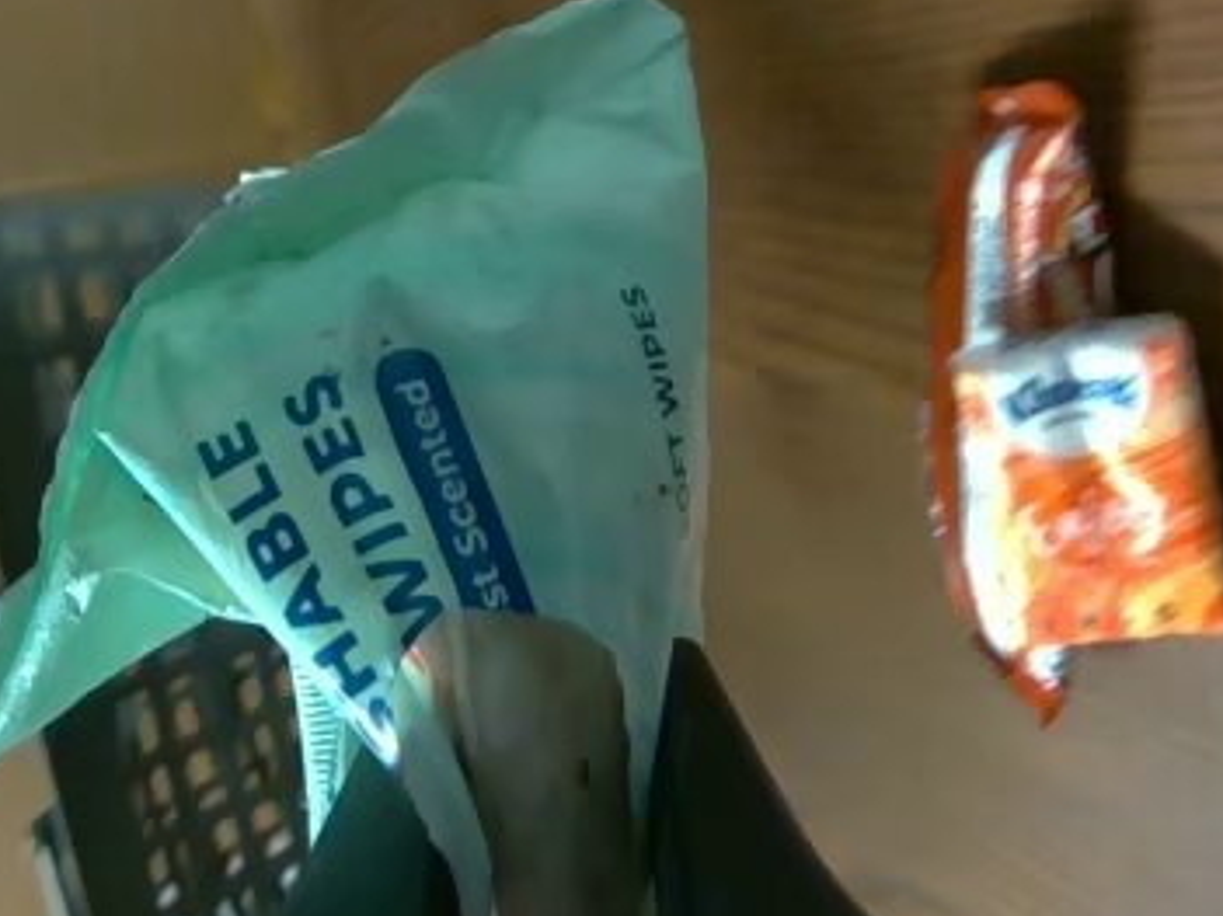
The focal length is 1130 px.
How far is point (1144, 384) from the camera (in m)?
0.25
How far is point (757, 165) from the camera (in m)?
0.40
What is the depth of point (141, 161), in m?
0.84
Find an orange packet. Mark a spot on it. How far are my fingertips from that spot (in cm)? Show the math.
Where the fingertips would meet: pixel (520, 742), depth: about 9.5 cm
Orange packet: pixel (1085, 464), depth: about 25.7 cm
Forward = object depth - fingertip depth = 25.7 - 9.5 = 16.2 cm
Right of the fingertips: about 12.9 cm
Down from the fingertips: about -0.3 cm
Total distance = sqrt(forward^2 + right^2 + down^2) = sqrt(16.2^2 + 12.9^2 + (-0.3)^2) = 20.7 cm
